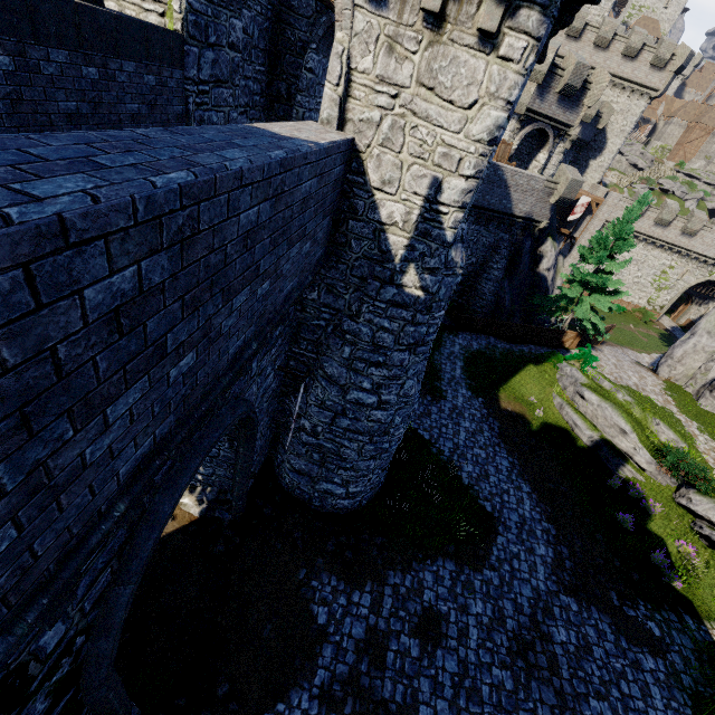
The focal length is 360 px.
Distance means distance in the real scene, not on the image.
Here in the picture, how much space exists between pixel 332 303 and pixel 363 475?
6.08 meters

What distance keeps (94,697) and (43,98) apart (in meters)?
8.35

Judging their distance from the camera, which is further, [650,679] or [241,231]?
[650,679]

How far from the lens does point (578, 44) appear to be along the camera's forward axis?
119ft

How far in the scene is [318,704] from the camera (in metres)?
8.73

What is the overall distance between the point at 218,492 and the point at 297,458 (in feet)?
8.66

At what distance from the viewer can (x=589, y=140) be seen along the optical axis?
38.7m

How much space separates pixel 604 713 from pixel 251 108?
2213cm

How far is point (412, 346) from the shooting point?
382 inches

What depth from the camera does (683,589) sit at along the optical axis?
1403 centimetres

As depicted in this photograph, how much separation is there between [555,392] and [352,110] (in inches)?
778

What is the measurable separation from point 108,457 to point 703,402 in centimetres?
2962

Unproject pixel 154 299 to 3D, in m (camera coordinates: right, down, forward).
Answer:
(-1.50, -0.42, 2.64)

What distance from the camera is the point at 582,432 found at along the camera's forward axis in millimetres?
18891

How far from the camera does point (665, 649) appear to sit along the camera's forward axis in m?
11.6

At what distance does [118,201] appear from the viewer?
2.01 metres

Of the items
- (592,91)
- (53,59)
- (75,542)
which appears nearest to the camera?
(75,542)

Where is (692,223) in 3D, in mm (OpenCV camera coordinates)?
(34688, -13841, 37062)

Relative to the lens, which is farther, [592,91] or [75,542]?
[592,91]

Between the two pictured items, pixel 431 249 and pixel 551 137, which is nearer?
pixel 431 249

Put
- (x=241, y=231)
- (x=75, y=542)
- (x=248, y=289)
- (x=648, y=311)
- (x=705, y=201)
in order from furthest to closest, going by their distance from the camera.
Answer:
(x=705, y=201) → (x=648, y=311) → (x=248, y=289) → (x=241, y=231) → (x=75, y=542)

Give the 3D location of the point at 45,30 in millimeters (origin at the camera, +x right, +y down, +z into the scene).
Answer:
(-4006, -4192, 4586)

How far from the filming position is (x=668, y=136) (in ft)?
228
